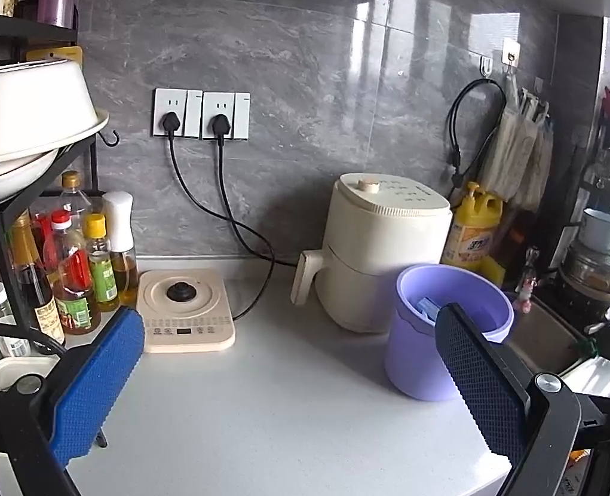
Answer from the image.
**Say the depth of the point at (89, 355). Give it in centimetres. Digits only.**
8

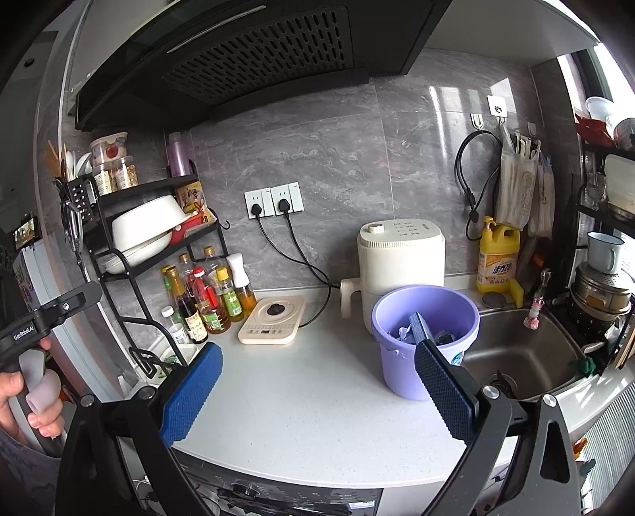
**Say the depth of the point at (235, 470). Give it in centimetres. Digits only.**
32

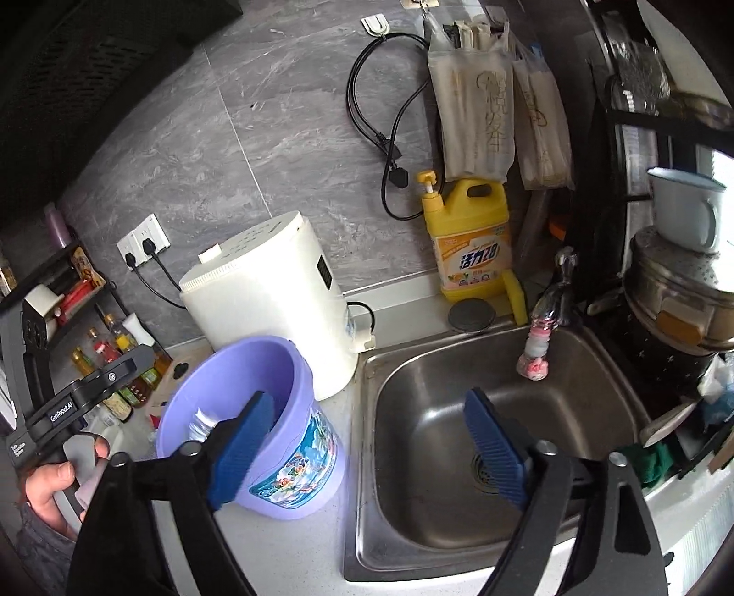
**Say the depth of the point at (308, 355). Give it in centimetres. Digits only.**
37

